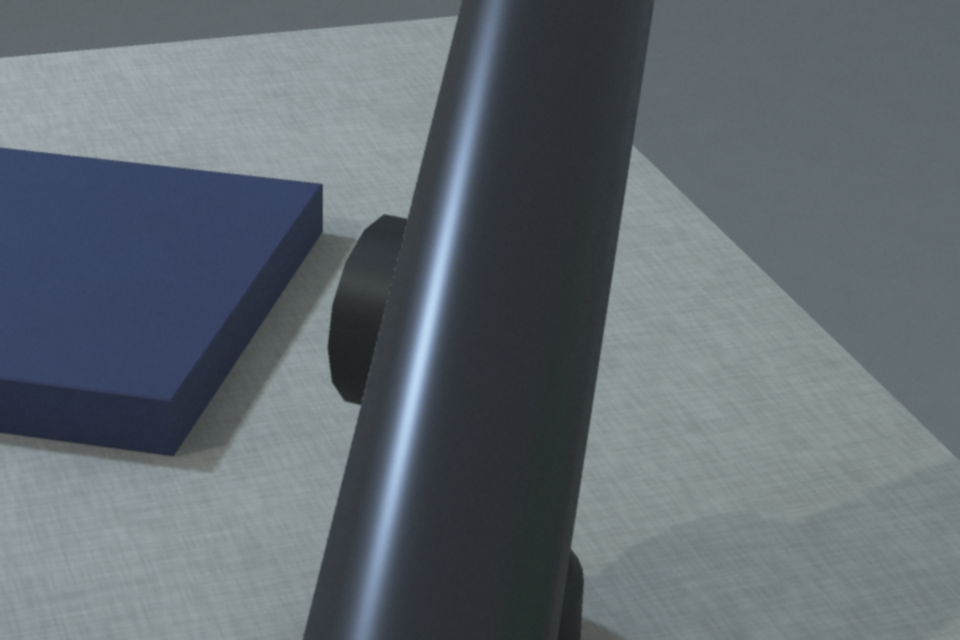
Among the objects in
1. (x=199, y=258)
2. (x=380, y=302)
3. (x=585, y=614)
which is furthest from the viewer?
(x=199, y=258)

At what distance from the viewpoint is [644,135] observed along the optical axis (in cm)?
314.5

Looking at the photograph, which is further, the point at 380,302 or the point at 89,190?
the point at 89,190

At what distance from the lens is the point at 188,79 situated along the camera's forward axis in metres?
1.284

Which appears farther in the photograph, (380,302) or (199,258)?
(199,258)

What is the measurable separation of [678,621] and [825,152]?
234.4 cm

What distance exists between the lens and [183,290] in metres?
0.990

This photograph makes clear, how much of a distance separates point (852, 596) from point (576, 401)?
0.385 meters

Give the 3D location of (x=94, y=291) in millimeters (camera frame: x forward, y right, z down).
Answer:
(987, -165, -12)

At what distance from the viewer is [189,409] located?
92.8cm

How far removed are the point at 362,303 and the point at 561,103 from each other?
207 mm

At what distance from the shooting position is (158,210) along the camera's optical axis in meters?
1.063

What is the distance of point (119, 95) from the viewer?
49.59 inches

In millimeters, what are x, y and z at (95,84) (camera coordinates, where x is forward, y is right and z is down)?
(1273, -212, -130)

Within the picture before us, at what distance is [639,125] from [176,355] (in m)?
2.284

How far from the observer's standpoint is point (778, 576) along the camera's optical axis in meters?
0.851

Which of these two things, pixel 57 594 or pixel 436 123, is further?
pixel 57 594

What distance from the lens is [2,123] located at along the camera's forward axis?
121.9cm

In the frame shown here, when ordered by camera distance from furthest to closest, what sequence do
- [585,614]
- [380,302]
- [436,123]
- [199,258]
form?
[199,258] → [585,614] → [380,302] → [436,123]

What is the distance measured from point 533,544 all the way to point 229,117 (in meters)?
0.813

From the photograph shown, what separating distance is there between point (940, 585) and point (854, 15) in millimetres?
2850

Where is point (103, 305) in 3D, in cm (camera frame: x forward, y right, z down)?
(97.5, -15.9, -0.6)

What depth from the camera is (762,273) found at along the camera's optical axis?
1081 millimetres
